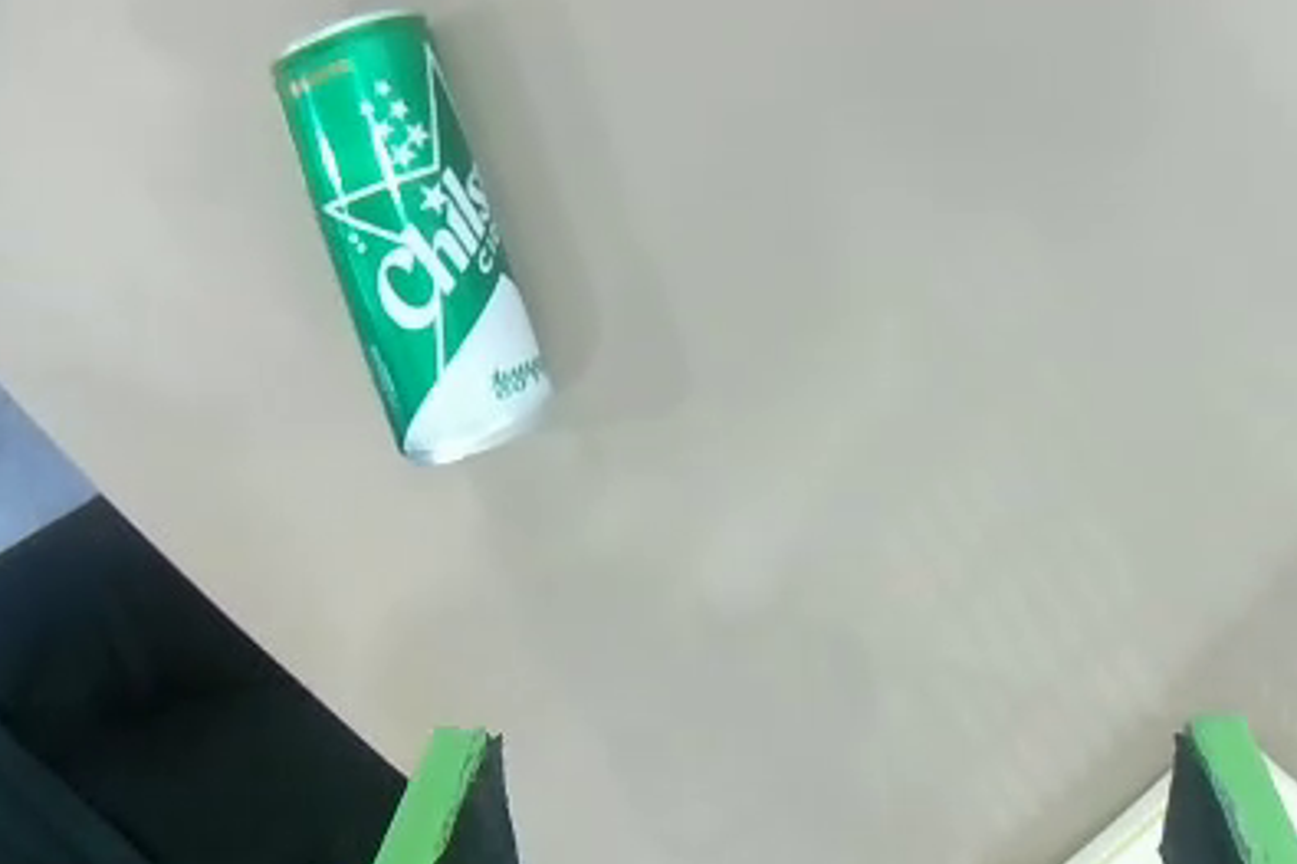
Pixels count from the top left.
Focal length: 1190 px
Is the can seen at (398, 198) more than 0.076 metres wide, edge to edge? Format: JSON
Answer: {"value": false}
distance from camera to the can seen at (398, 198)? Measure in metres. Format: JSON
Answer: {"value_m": 0.327}
